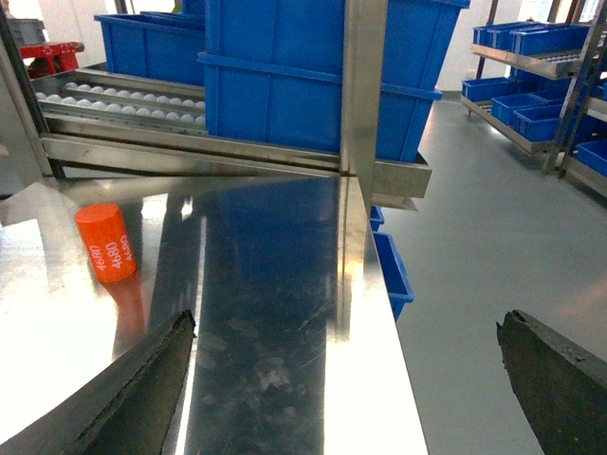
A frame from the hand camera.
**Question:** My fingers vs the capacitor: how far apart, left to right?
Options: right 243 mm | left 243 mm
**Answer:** left 243 mm

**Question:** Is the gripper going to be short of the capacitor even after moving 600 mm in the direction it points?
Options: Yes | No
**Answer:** No

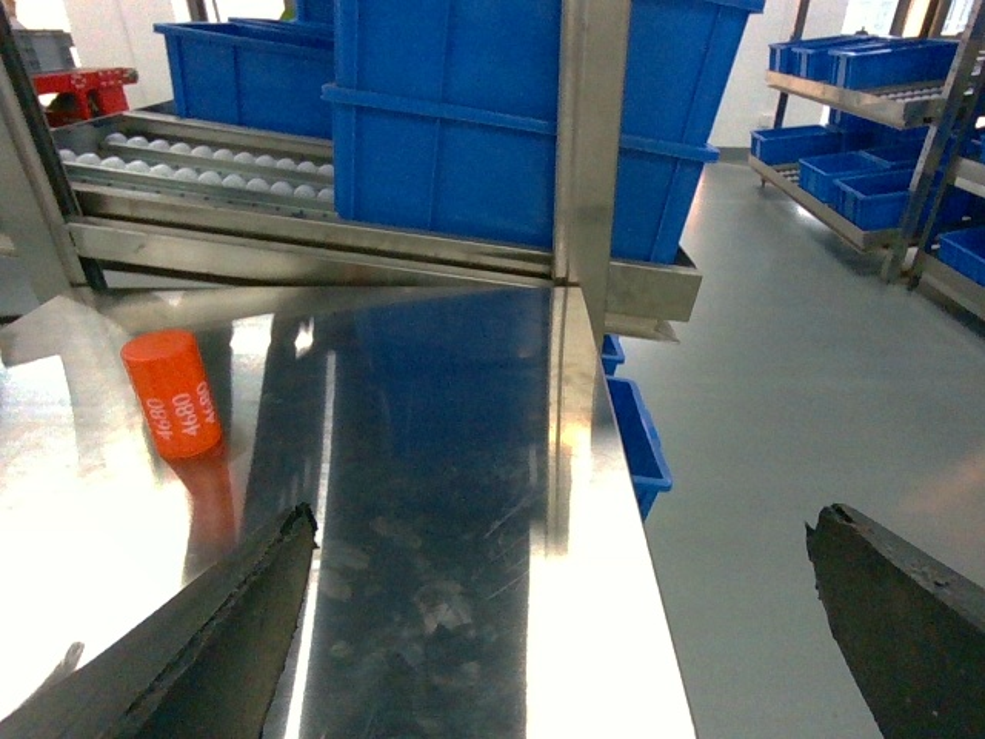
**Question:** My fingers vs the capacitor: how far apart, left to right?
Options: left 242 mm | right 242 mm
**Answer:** left 242 mm

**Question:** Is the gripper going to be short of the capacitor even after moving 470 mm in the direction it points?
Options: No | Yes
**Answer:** No

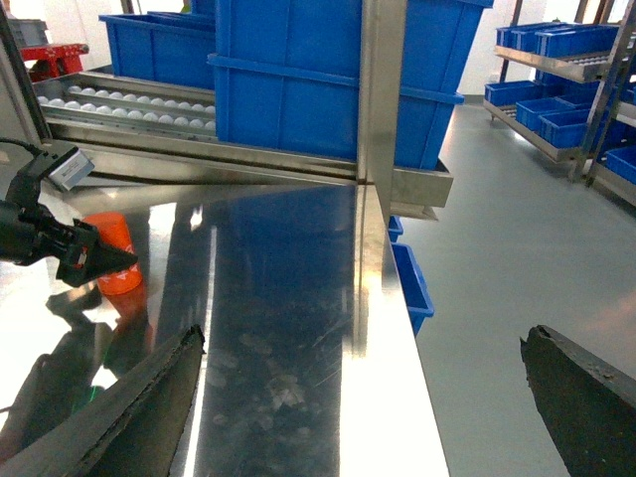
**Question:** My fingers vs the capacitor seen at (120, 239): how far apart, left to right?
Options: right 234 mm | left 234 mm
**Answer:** left 234 mm

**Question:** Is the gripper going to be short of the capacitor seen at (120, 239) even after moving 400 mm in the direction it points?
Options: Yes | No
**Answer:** No

